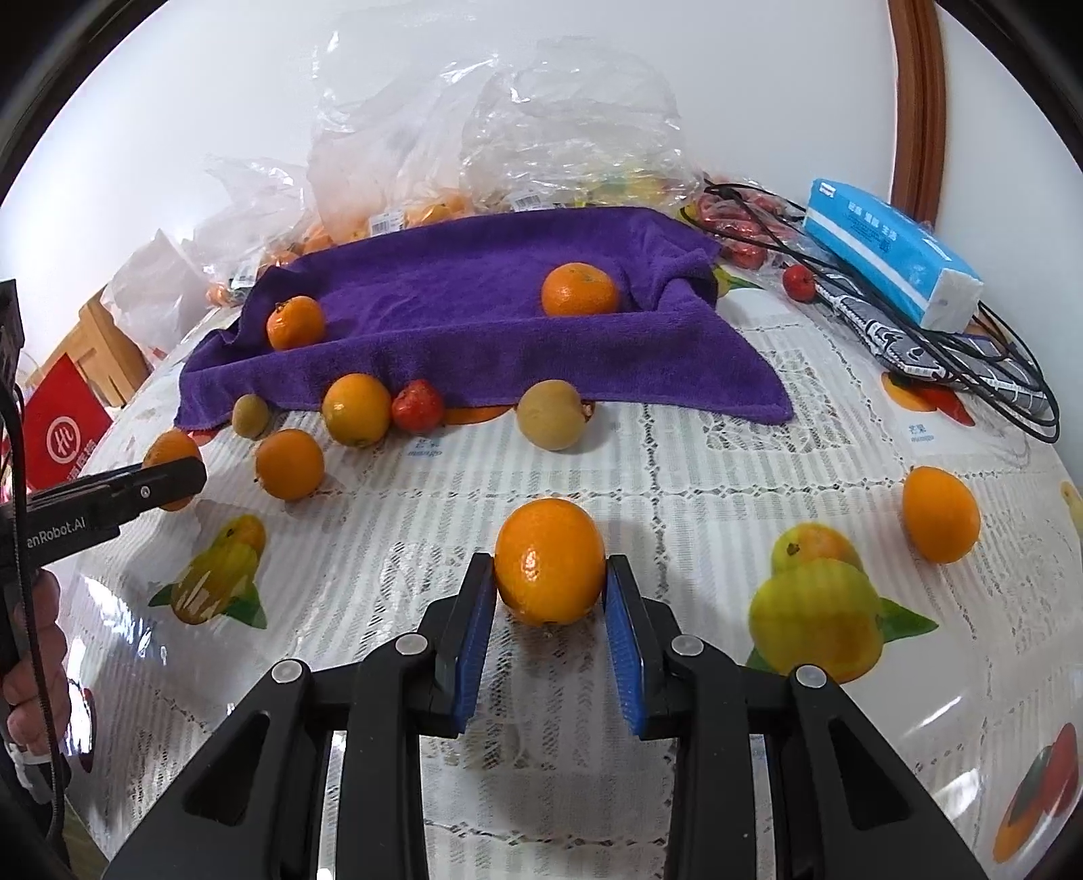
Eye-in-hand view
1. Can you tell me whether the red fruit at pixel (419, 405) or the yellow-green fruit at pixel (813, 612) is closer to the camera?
yellow-green fruit
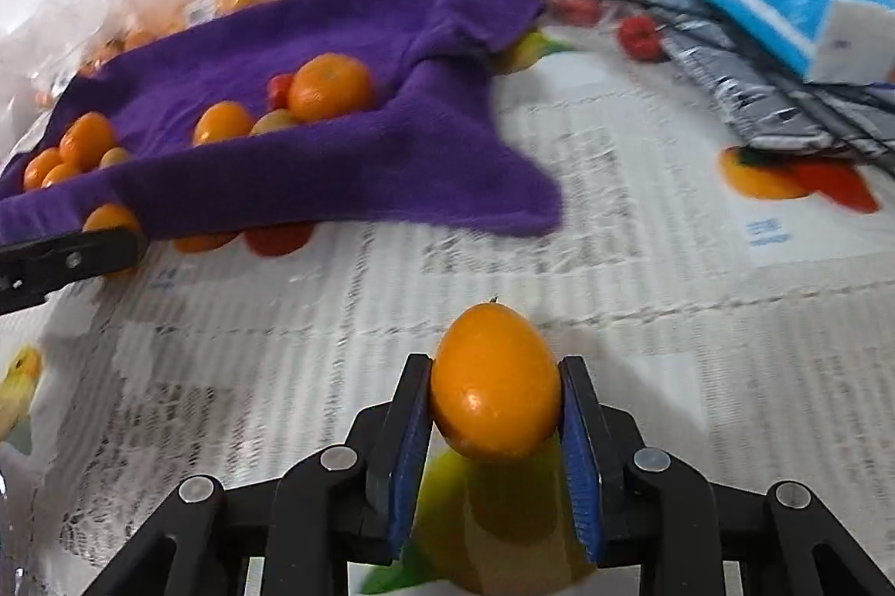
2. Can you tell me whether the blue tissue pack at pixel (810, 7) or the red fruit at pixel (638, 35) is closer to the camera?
blue tissue pack
